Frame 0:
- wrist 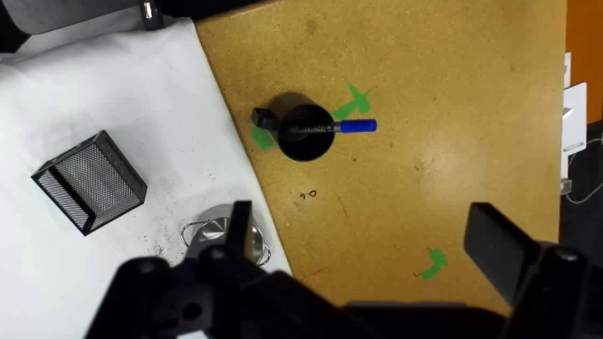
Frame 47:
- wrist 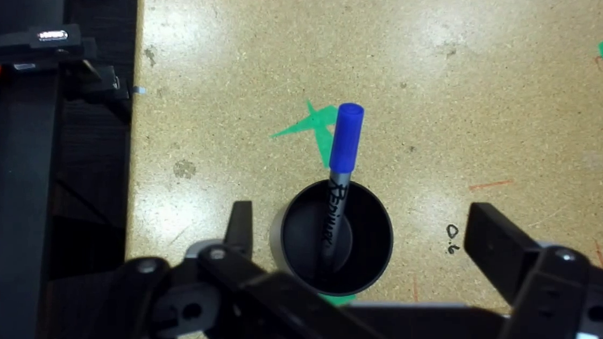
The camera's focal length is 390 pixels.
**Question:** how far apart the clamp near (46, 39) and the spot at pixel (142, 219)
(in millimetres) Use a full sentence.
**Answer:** The actual distance between the clamp near (46, 39) and the spot at pixel (142, 219) is close to 160 millimeters.

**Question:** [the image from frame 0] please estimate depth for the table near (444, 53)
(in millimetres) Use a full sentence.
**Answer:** The table near (444, 53) has a depth from the camera of 663 millimeters.

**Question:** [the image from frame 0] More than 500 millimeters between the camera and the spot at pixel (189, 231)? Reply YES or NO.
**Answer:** YES

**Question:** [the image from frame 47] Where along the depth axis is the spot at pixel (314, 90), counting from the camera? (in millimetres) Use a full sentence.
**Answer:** The distance between the lens and the spot at pixel (314, 90) is 409 millimeters.

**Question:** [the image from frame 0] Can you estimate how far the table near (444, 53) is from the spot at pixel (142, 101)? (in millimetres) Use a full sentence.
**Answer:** The 3D distance between the spot at pixel (142, 101) and the table near (444, 53) comes to 486 millimeters.

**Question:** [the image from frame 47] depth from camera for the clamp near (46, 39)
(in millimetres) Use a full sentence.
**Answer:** The clamp near (46, 39) appears at a camera distance of 263 millimeters.

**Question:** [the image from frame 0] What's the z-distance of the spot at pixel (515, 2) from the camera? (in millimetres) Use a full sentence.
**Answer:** Seen from the camera, the spot at pixel (515, 2) lies at a depth of 661 millimeters.

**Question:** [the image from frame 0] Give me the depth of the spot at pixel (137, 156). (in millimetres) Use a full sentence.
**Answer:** From where the picture was taken, the spot at pixel (137, 156) is about 579 millimeters away.

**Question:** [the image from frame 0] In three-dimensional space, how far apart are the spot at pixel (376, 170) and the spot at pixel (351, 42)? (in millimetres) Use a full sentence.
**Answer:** distance from the spot at pixel (376, 170) to the spot at pixel (351, 42) is roughly 232 millimeters

